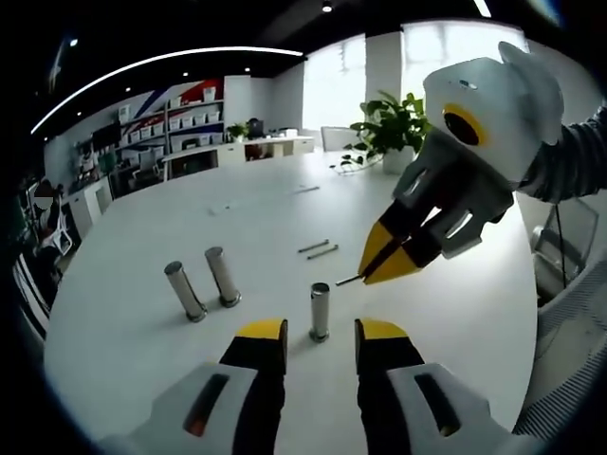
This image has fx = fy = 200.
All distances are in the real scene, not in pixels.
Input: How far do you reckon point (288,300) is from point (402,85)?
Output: 292.3 cm
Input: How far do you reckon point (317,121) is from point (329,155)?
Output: 320.0 cm
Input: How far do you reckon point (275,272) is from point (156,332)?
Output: 16.5 cm
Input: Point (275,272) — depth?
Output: 24.4 cm
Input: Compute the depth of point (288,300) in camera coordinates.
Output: 20.4 cm
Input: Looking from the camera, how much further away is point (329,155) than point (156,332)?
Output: 97.9 cm
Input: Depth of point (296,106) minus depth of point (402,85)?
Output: 210.4 cm
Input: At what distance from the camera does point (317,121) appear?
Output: 373.7 cm
